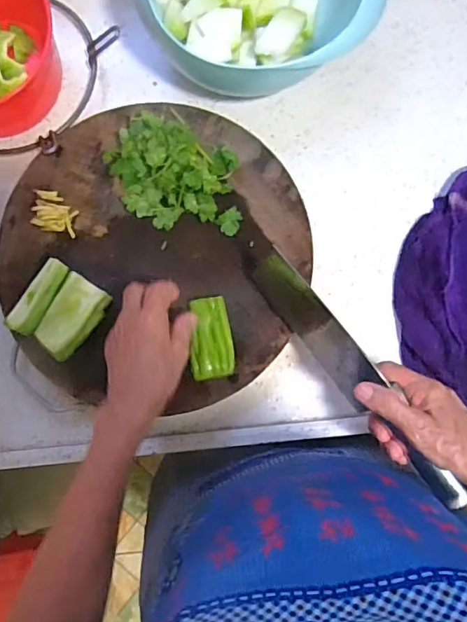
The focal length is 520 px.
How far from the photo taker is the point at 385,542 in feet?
0.92

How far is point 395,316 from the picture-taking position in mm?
565

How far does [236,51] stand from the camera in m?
0.56

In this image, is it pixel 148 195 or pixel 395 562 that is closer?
pixel 395 562

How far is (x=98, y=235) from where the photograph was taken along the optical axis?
1.749ft

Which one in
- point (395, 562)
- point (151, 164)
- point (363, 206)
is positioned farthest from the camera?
point (363, 206)

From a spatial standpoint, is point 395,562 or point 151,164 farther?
point 151,164

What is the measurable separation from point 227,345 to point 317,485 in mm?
175

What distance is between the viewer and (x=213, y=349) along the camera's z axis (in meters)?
0.50

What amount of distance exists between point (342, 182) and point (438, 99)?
143 millimetres

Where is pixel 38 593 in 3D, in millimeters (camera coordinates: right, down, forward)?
(-124, 179, 313)

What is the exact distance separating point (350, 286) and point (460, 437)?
8.83 inches

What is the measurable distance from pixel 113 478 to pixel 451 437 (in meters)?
0.26

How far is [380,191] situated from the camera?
0.59 meters

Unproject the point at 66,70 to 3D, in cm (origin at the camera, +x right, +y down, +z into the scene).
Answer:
(-19.0, -27.3, 59.4)

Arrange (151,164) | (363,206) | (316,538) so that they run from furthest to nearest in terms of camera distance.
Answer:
(363,206), (151,164), (316,538)

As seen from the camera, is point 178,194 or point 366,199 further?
point 366,199

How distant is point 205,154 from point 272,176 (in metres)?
0.07

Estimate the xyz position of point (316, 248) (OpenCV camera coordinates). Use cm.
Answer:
(9.1, -6.9, 57.9)

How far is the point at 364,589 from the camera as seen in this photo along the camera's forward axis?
25.1 cm

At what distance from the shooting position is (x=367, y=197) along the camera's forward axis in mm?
585

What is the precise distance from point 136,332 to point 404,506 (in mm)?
236

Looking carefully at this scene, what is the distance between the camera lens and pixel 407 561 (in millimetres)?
261
